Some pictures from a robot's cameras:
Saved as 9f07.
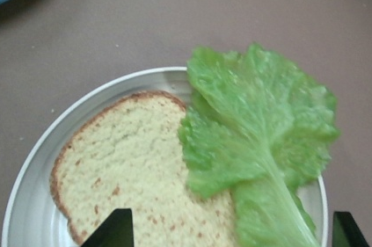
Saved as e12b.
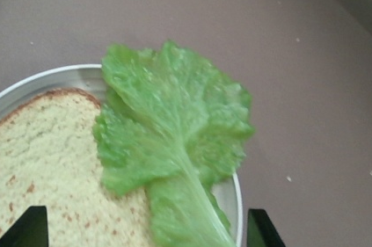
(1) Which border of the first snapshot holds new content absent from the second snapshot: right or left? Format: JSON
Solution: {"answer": "left"}
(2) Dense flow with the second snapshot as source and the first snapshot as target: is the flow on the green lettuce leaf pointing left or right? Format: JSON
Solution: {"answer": "right"}
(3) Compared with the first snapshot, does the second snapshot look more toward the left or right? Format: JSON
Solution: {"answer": "right"}
